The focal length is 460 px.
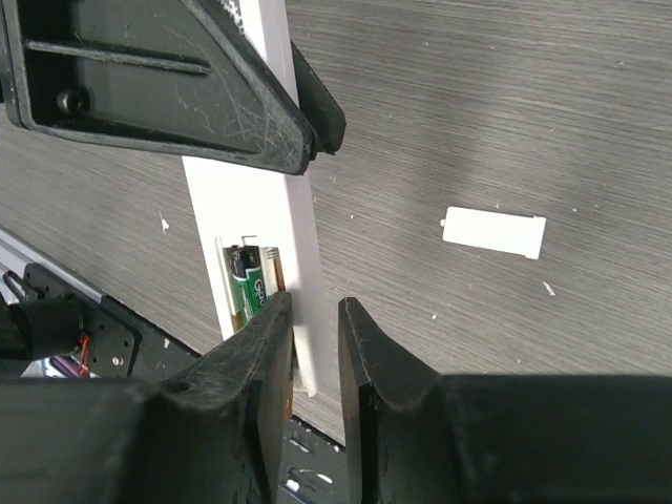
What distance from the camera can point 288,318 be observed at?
0.138 meters

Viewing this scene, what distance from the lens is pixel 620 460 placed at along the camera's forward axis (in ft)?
0.103

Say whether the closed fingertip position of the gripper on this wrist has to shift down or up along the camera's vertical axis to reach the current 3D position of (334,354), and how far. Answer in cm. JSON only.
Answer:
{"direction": "down", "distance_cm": 2.2}

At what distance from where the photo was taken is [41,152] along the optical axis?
0.519 metres

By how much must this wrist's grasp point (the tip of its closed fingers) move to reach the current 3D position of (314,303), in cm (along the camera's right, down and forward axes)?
(0.0, 0.1, 0.7)

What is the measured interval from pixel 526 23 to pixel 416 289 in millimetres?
185

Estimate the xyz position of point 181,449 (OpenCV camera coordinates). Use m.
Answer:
(-0.017, 0.022, 0.049)

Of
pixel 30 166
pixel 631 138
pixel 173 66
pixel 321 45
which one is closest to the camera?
pixel 173 66

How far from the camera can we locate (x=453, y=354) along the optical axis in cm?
31.8

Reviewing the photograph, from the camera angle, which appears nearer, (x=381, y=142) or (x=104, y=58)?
(x=104, y=58)

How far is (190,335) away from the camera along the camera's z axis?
1.405 ft

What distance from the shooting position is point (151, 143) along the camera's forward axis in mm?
124

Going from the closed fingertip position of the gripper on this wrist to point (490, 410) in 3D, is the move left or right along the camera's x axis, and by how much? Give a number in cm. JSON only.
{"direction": "right", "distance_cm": 1.9}

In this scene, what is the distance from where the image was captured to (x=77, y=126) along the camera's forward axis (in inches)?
4.97

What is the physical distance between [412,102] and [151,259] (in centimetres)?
29.1

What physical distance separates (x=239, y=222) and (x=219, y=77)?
45mm

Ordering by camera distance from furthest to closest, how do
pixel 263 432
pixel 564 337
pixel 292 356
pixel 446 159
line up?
pixel 446 159 → pixel 564 337 → pixel 292 356 → pixel 263 432

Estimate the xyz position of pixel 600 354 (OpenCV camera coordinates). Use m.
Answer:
(0.160, 0.062, 0.278)

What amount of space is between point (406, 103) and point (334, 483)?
29.9 centimetres

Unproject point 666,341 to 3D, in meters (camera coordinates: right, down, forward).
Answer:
(0.189, 0.052, 0.263)

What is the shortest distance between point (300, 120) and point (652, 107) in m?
0.240

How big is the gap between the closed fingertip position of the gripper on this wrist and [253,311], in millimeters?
21

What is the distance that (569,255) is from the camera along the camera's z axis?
283 mm

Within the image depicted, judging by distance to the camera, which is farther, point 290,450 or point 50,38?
point 290,450

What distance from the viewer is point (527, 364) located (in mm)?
297

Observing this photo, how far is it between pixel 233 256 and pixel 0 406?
0.119 meters

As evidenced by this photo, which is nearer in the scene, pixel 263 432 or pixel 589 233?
pixel 263 432
